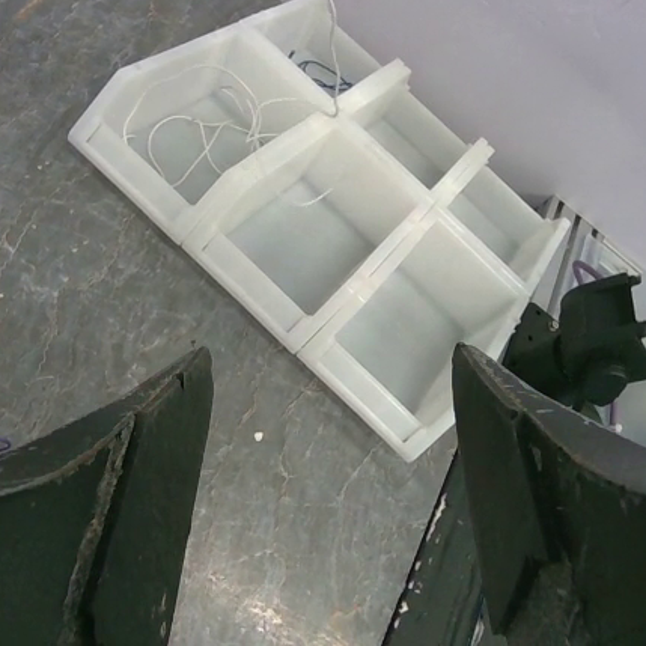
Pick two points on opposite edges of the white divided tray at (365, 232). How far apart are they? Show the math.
Physical size ~ 35.9 cm
Edge pixels: (177, 47), (500, 352)
Size in the image = sqrt((500 - 177)**2 + (352 - 47)**2) = 444 px
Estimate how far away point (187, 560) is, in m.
0.370
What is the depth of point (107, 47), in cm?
54.8
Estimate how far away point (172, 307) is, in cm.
45.0
